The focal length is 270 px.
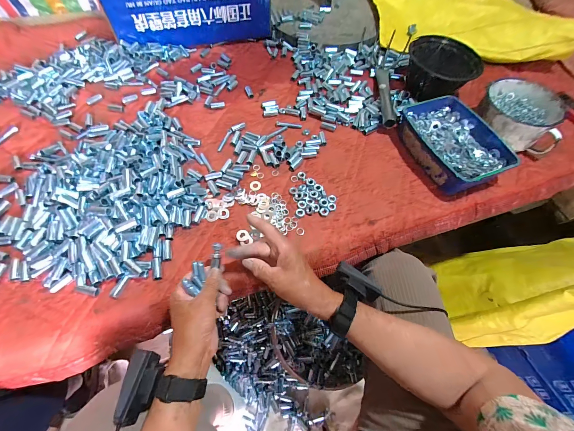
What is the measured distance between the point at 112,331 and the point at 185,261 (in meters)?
0.149

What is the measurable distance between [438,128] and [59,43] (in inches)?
38.55

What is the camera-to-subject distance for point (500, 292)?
70.0 cm

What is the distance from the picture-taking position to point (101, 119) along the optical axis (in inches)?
23.27

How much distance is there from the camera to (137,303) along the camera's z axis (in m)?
0.418

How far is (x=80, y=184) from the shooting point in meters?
0.477

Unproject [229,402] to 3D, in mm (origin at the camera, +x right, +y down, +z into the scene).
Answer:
(-144, 464, 667)

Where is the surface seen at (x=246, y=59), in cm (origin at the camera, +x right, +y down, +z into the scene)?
(-10.9, -41.4, 71.4)

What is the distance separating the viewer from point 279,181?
1.750 ft

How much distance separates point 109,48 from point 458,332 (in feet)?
3.852

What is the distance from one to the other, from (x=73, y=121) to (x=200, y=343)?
1.848 ft

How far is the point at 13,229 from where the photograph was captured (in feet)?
1.490

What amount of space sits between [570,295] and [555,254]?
0.162 metres

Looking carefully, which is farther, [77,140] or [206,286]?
[77,140]

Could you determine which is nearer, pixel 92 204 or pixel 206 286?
pixel 206 286

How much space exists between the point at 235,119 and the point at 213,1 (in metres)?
0.305

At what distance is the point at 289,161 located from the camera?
55.1 cm

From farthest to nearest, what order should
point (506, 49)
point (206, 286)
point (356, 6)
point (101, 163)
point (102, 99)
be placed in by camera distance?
point (356, 6) → point (506, 49) → point (102, 99) → point (101, 163) → point (206, 286)

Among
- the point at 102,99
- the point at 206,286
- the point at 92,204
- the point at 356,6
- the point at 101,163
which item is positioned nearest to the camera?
the point at 206,286

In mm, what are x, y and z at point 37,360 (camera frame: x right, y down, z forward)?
(-362, 210, 390)

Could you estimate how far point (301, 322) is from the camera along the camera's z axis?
1.962 feet

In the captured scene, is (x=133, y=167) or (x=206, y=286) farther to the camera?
(x=133, y=167)

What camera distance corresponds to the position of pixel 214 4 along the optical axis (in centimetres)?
65.2
